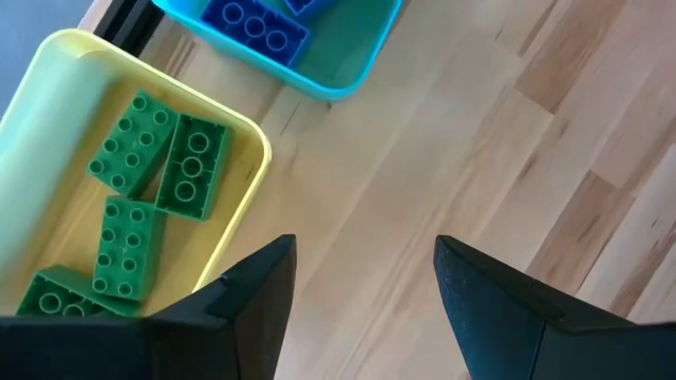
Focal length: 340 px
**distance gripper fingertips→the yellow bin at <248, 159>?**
The gap between the jaw tips and the yellow bin at <248, 159> is about 15.6 centimeters.

